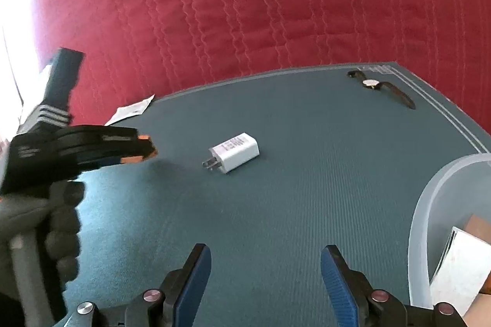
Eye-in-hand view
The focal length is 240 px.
If you measured from the camera, would the red quilted cloth located at <167, 7> or the white power adapter located at <238, 149> be closer? Answer in a sentence. Measured from the camera, the closer of the red quilted cloth located at <167, 7> and the white power adapter located at <238, 149> is the white power adapter.
the white power adapter located at <238, 149>, width
Answer in inches. Answer in a sentence. The white power adapter located at <238, 149> is roughly 1.2 in across.
Give me the depth of the paper sheet located at <135, 109>. Answer in inches. Answer in a sentence. In this image, the depth of the paper sheet located at <135, 109> is roughly 21.5 in.
